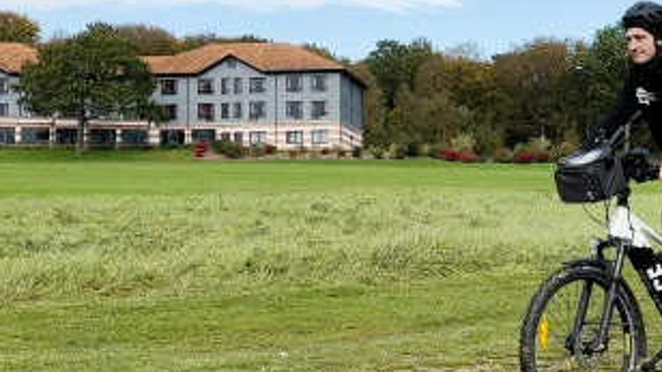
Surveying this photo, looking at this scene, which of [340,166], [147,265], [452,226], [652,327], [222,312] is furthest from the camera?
[340,166]

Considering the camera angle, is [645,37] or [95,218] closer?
[645,37]

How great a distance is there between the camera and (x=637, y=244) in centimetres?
572

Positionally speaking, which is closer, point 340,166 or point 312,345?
point 312,345

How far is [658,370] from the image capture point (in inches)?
230

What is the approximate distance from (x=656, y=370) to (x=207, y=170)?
4548 centimetres

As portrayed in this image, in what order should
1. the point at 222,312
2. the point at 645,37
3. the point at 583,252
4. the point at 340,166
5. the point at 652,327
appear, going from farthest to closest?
1. the point at 340,166
2. the point at 583,252
3. the point at 222,312
4. the point at 652,327
5. the point at 645,37

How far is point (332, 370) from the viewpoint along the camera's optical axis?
7079 mm

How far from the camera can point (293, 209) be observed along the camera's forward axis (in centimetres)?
2057

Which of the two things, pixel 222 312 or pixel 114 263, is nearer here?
pixel 222 312

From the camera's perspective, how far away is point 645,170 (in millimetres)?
5805

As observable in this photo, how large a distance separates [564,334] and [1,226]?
43.1ft

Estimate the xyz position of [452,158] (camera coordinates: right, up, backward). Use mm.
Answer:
(9732, 2221, -79172)

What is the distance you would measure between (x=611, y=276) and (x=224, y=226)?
12.4m

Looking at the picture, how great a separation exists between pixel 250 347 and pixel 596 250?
379 cm

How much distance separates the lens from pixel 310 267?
13.5m

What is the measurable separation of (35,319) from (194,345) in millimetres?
2382

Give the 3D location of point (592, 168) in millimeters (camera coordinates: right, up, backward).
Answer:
(1455, 93, -5446)

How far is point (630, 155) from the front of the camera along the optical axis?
5.66 m

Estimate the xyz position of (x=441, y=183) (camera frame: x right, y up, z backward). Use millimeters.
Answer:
(4503, 82, -40242)

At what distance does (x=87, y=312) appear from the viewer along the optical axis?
1068cm

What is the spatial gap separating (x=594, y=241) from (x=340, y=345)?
321 cm

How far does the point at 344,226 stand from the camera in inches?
730
